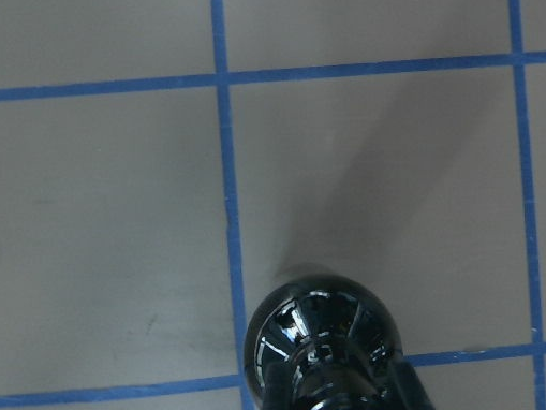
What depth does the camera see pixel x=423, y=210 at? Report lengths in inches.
15.5 inches
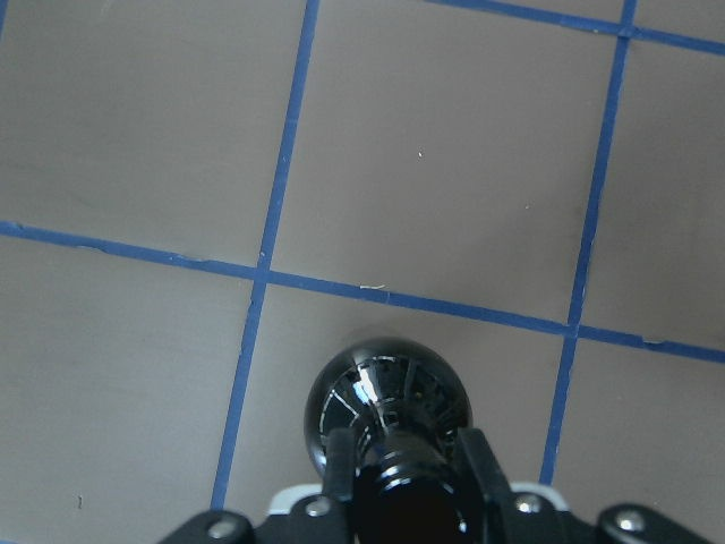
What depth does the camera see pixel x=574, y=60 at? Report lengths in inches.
16.0 inches
